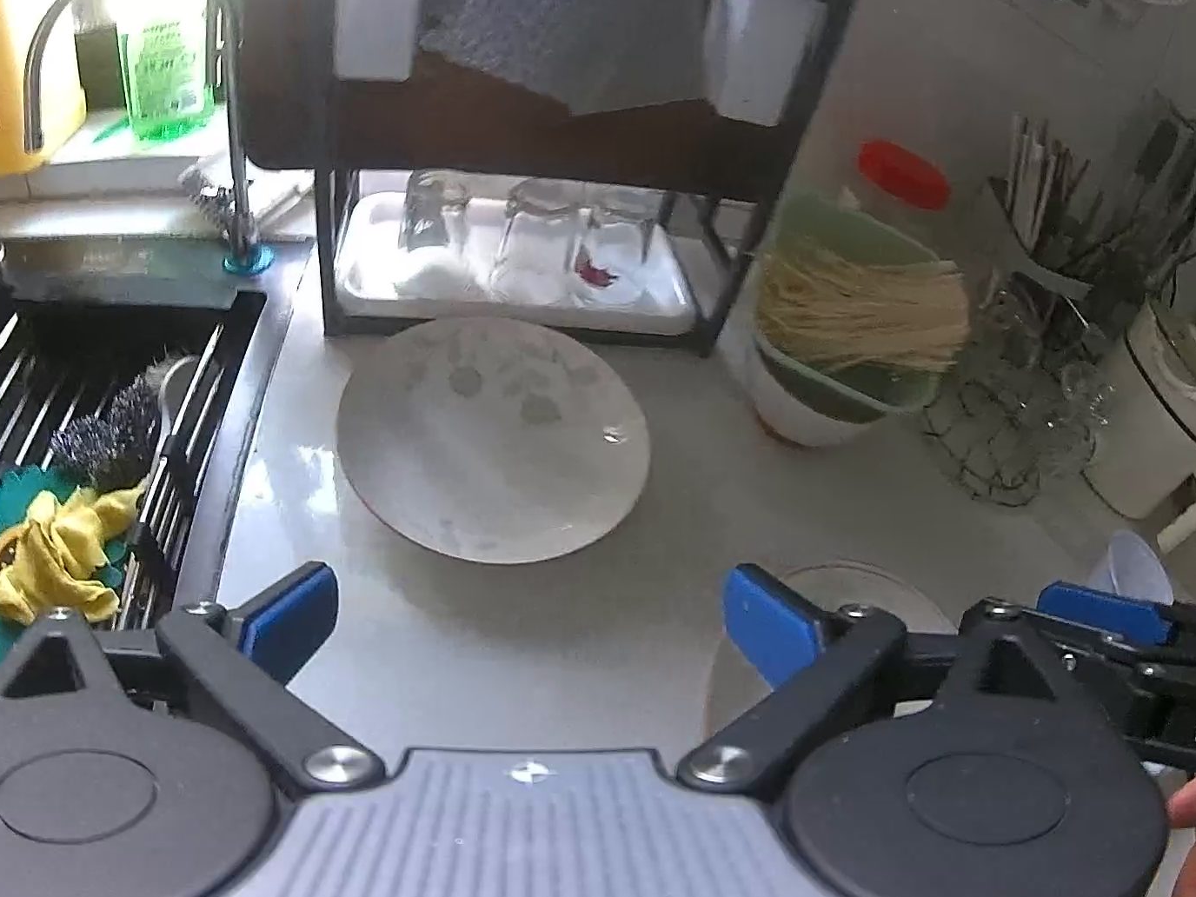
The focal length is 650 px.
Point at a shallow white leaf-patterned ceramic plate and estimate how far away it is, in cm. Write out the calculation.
Position in the image: (492, 441)
Opposite edges: (337, 440), (647, 440)
Apparent size = 647 - 337 = 310 px
Physical size ≈ 18.1 cm
Depth = focal length · physical size / apparent size = 650 · 18.1 / 310 = 38.0 cm
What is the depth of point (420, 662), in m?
0.309
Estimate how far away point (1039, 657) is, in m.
0.070
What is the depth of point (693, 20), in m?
0.306
